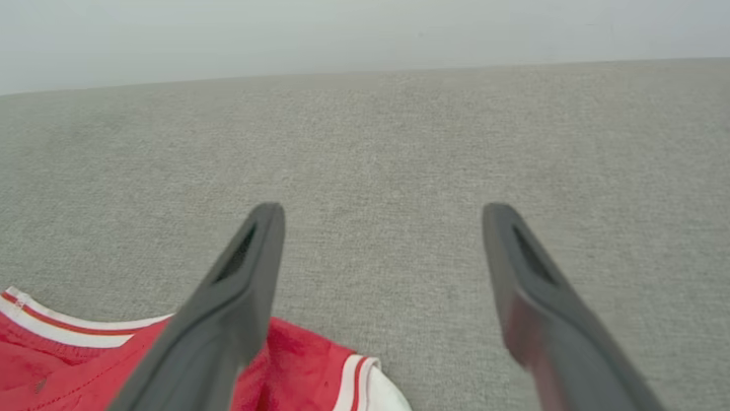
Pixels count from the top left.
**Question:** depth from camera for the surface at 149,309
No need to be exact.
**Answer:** Roughly 0.29m

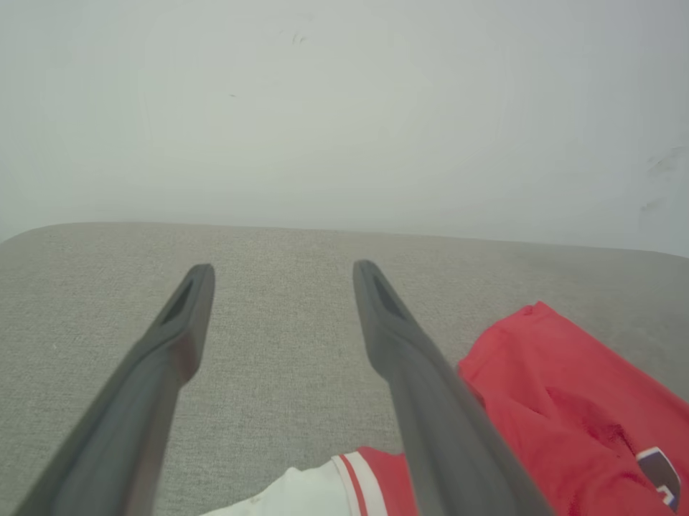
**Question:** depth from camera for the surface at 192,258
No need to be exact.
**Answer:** Roughly 0.40m

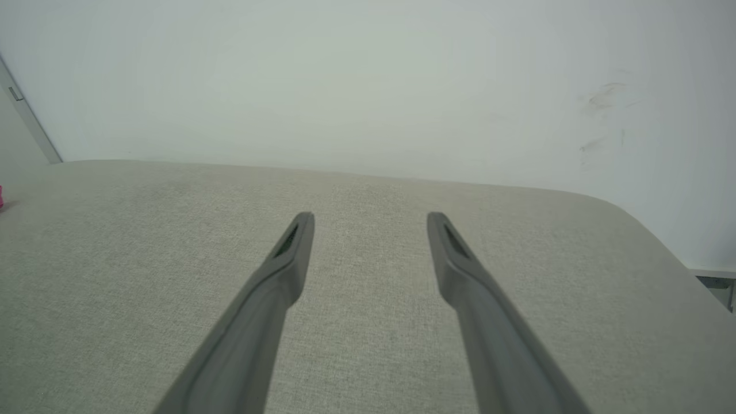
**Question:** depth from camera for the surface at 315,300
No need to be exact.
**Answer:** Roughly 0.25m

